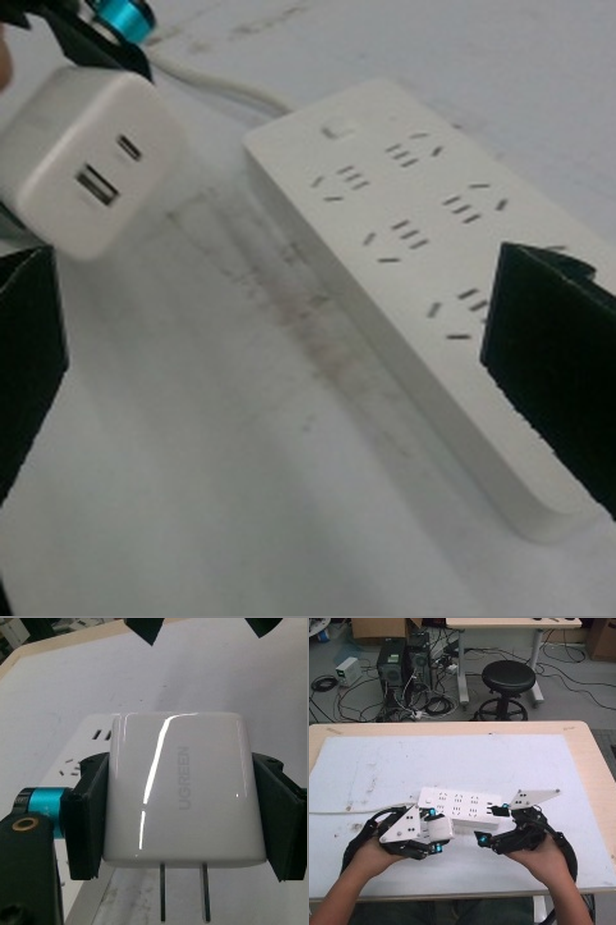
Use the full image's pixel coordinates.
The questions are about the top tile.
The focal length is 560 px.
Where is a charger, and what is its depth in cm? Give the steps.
Position in the image: (78, 160)
Edges: (26, 223), (147, 81)
Span in the image = sqrt((147 - 26)^2 + (223 - 81)^2) = 187 px
Physical span ≈ 4.6 cm
Depth = focal length * physical span / span in the image = 560 * 4.6 / 187 = 13.8 cm
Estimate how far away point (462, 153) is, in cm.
24.6
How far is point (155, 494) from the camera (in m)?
0.21
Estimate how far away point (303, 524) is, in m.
0.19
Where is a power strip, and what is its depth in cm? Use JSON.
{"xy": [403, 232], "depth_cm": 22.5}
